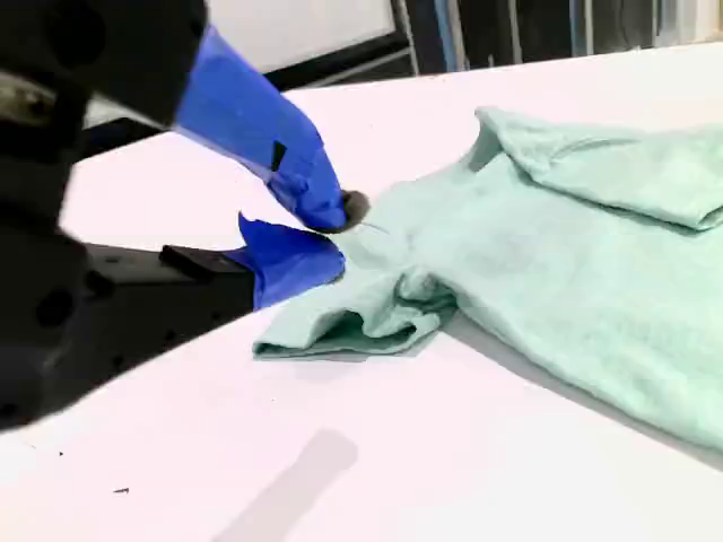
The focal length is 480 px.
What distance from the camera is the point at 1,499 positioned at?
150mm

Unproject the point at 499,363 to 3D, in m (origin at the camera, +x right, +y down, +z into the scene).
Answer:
(0.034, 0.034, 0.149)

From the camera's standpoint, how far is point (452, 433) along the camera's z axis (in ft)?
0.42

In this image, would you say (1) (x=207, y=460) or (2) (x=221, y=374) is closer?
(1) (x=207, y=460)

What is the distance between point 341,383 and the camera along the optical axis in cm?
15.9

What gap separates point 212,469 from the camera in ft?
0.46

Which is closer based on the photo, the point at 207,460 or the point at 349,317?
the point at 207,460

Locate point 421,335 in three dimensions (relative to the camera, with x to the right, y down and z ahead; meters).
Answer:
(0.012, 0.028, 0.167)

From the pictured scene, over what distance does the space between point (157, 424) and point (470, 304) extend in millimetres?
113

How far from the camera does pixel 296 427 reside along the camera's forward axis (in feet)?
0.48

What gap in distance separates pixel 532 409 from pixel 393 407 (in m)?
0.04

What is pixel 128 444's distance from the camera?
15.9cm

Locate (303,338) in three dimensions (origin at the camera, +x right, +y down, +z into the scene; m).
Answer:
(-0.031, 0.032, 0.182)

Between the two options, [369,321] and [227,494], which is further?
[369,321]

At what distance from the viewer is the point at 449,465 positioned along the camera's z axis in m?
0.12

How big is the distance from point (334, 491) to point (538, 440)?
5.2cm

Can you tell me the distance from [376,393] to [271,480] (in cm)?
3.9

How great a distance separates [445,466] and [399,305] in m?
0.07

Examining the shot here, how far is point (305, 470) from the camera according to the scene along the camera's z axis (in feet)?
0.43

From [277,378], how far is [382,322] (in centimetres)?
4.2

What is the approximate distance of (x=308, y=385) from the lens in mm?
162
